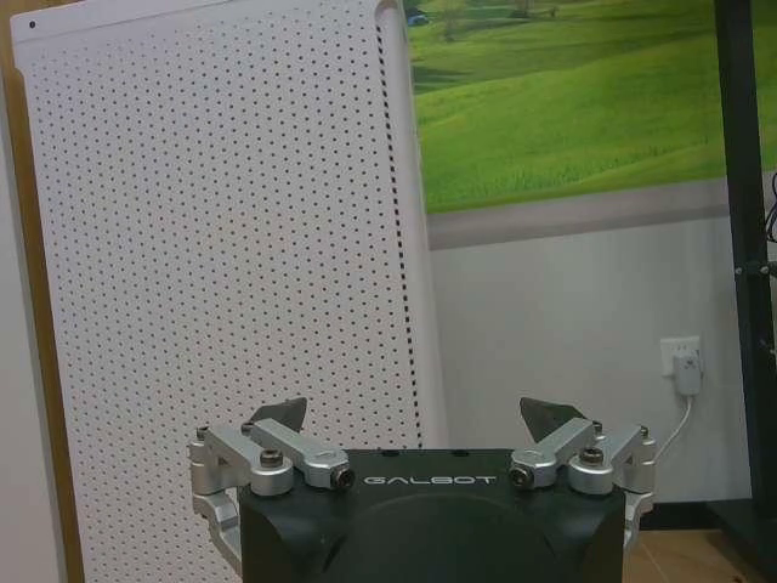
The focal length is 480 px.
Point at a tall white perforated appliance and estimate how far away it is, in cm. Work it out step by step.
Location: (220, 243)
Edge pixels: (52, 303), (426, 260)
Size in pixels = sqrt((426 - 52)^2 + (303 - 260)^2) = 376 px
True size: about 54.5 cm
Distance = focal length * true size / size in pixels = 480 * 54.5 / 376 = 69.6 cm
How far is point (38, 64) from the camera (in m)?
0.677
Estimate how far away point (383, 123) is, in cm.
61.2
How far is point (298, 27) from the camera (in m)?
0.621
